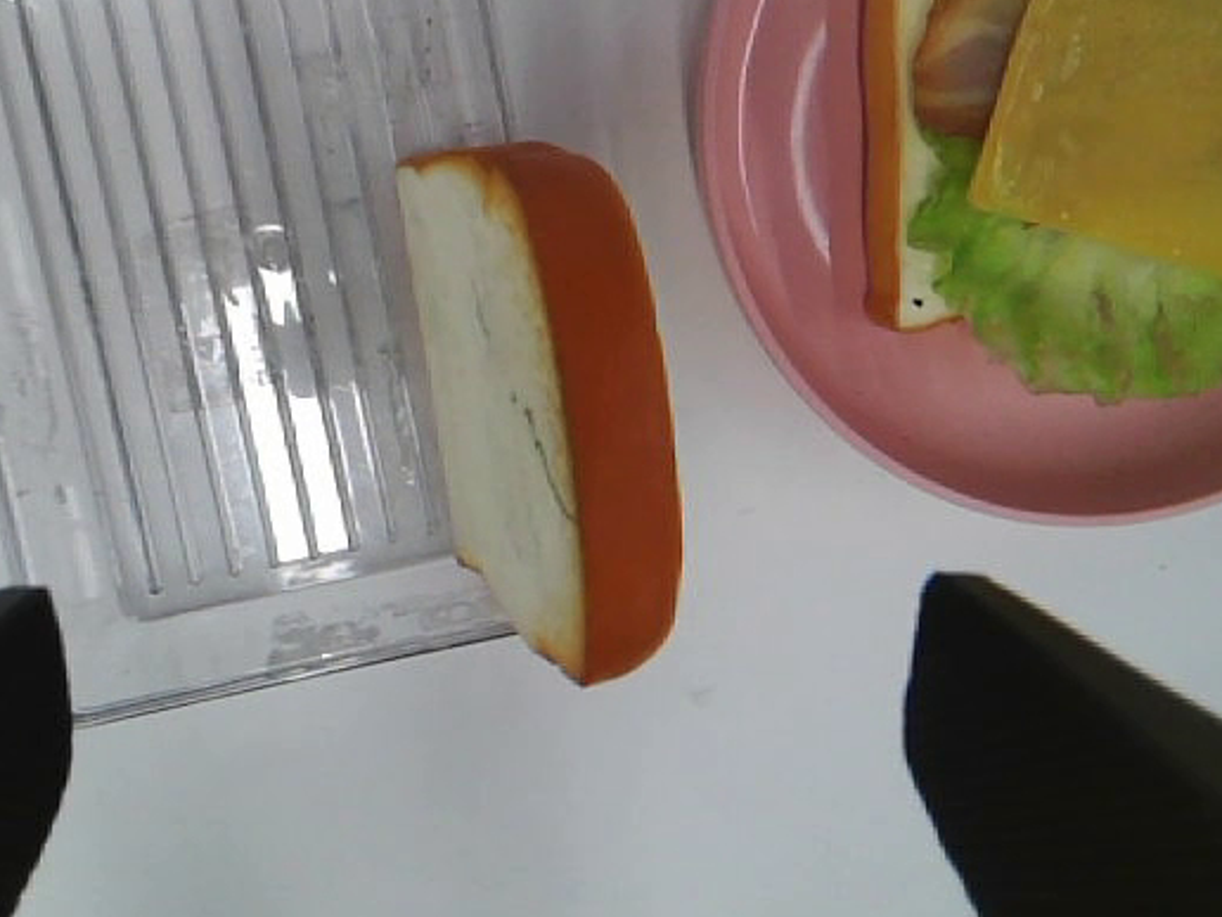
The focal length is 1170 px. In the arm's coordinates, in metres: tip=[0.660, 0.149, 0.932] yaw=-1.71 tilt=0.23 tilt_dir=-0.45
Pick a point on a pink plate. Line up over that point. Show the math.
Pink plate: at (924, 401)
Going straight down, the gripper lands at: (418, 367)
Offset right in the picture ~ 0.138 m
Offset up in the picture ~ -0.007 m
Picture right, in the arm's axes = (cos(yaw), sin(yaw)) = (cos(-1.71), sin(-1.71)) = (-0.139, -0.990)
Picture up, in the arm's axes = (-sin(yaw), cos(yaw)) = (0.990, -0.139)
Move = offset right * picture right + offset up * picture up = 0.138 * (-0.139, -0.990) + (-0.007) * (0.990, -0.139) = (-0.026, -0.136) m
Target = tip + move = (0.660, 0.149) + (-0.026, -0.136) = (0.634, 0.013) m
Distance to move = sqrt((-0.026)**2 + (-0.136)**2) = 0.138 m
Lined up before the move (within 0.02 m)? 0.138 >= 0.02, so no
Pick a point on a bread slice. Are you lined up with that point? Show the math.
Bread slice: at (534, 302)
Going straight down, the gripper lands at: (418, 367)
Offset right in the picture ~ 0.014 m
Offset up in the picture ~ 0.030 m
Picture right, in the arm's axes = (cos(yaw), sin(yaw)) = (cos(-1.71), sin(-1.71)) = (-0.139, -0.990)
Picture up, in the arm's axes = (-sin(yaw), cos(yaw)) = (0.990, -0.139)
Move = offset right * picture right + offset up * picture up = 0.014 * (-0.139, -0.990) + 0.030 * (0.990, -0.139) = (0.028, -0.018) m
Target = tip + move = (0.660, 0.149) + (0.028, -0.018) = (0.688, 0.131) m
Distance to move = sqrt(0.028**2 + (-0.018)**2) = 0.033 m
Lined up (within 0.02 m)? 0.033 >= 0.02, so no
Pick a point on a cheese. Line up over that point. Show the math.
Cheese: at (1118, 124)
Going straight down, the gripper lands at: (418, 367)
Offset right in the picture ~ 0.167 m
Offset up in the picture ~ 0.067 m
Picture right, in the arm's axes = (cos(yaw), sin(yaw)) = (cos(-1.71), sin(-1.71)) = (-0.139, -0.990)
Picture up, in the arm's axes = (-sin(yaw), cos(yaw)) = (0.990, -0.139)
Move = offset right * picture right + offset up * picture up = 0.167 * (-0.139, -0.990) + 0.067 * (0.990, -0.139) = (0.043, -0.175) m
Target = tip + move = (0.660, 0.149) + (0.043, -0.175) = (0.703, -0.026) m
Distance to move = sqrt(0.043**2 + (-0.175)**2) = 0.180 m
Lined up before the move (within 0.02 m)? 0.180 >= 0.02, so no
